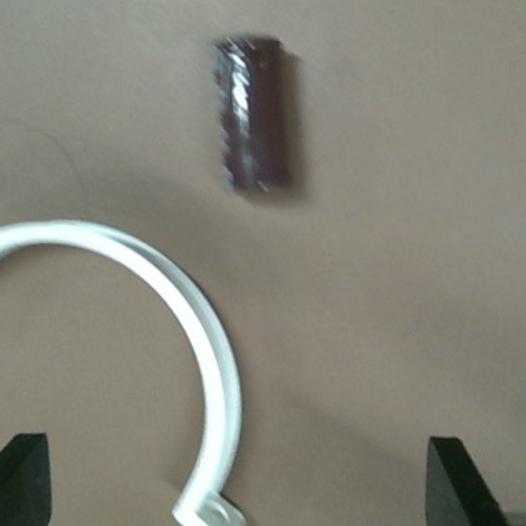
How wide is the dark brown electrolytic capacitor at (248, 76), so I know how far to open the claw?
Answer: approximately 1.0 in
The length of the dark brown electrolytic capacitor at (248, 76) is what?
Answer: approximately 2.4 in
